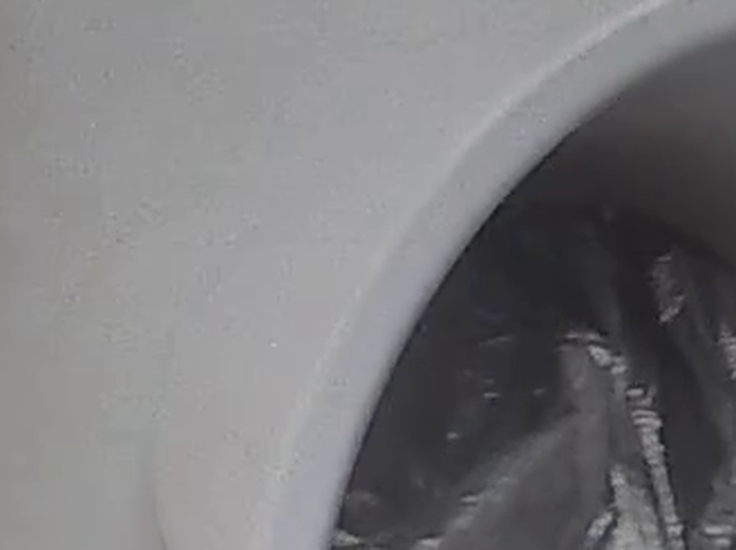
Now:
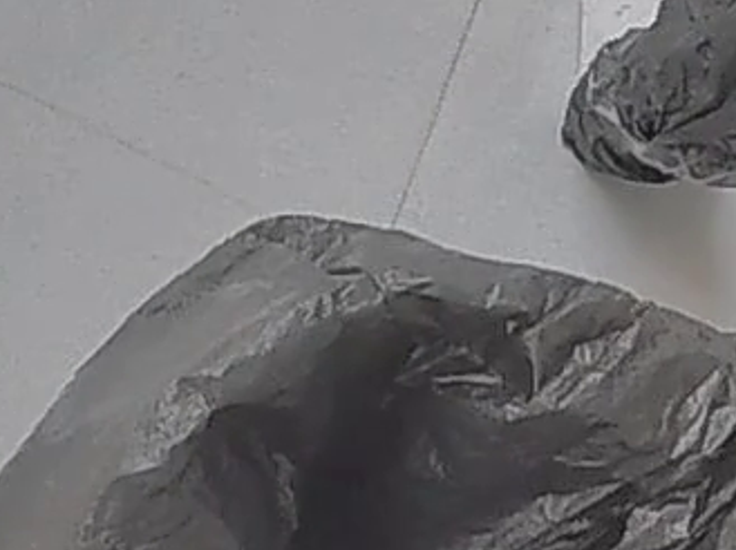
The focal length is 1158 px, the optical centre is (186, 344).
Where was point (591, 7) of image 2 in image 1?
out of view
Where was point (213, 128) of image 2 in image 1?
out of view
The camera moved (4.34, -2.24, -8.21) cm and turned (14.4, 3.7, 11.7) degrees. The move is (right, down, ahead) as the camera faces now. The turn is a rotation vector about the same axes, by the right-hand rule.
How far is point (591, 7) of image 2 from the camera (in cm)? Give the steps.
In image 1: out of view, so can't triangulate
Depth ≈ 62.0 cm
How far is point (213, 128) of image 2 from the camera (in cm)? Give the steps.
In image 1: out of view, so can't triangulate
Depth ≈ 54.8 cm
